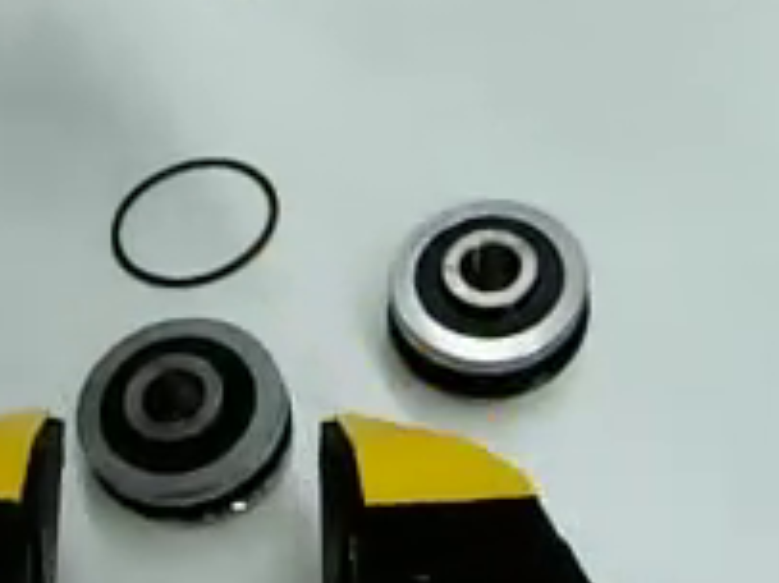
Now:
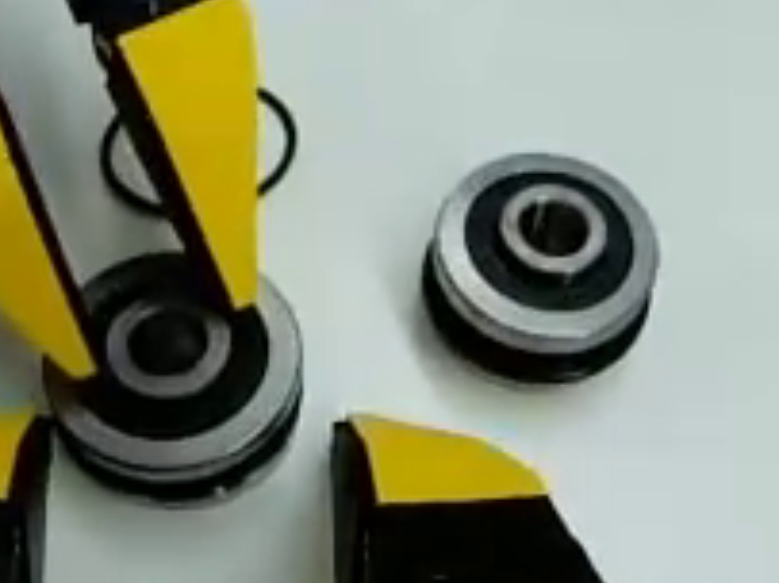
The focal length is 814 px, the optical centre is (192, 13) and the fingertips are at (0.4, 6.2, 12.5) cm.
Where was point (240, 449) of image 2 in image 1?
[238, 475]
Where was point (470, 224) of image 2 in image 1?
[418, 273]
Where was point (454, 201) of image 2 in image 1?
[404, 254]
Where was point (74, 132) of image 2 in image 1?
[91, 216]
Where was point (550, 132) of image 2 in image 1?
[500, 172]
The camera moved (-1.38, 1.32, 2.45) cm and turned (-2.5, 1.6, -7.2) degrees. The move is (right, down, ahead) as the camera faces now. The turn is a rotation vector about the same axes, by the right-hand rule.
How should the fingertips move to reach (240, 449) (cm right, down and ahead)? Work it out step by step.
Same point in image 1: (238, 475)
Lens distortion: too large to triangulate
Depth by eye ≈ 10.8 cm
Right of the camera ≈ 0.7 cm
Down from the camera ≈ 6.4 cm
From the fingertips = (right, down, depth) − fingertips = (0.7, 6.4, 10.8) − (0.4, 6.2, 12.5) = (0.3, 0.2, -1.7) cm
Between the fingers? yes
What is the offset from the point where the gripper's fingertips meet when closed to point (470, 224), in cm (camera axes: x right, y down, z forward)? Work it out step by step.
Same point in image 1: (418, 273)
Lens distortion: significant, but it mostly cancels in the depth
Without the rotation = (418, 273) rotated by (2.5, -1.6, 7.2) degrees = (360, 257)
Parallax in x = 360 − 470 = -110 px
Pixels from centre = 360 − 192 = 168 px
Depth = (focal length × move right − pixels from centre × move ahead) / parallax = (814 × (-1.38) − 168 × 2.45) / (-110) = (-1123.32 − 411.6) / (-110) = -1534.92 / (-110) = 14.0 cm
Right of the camera ≈ 5.1 cm
Down from the camera ≈ 3.9 cm
From the fingertips = (right, down, depth) − fingertips = (5.1, 3.9, 14.0) − (0.4, 6.2, 12.5) = (4.7, -2.3, 1.5) cm
Between the fingers? no
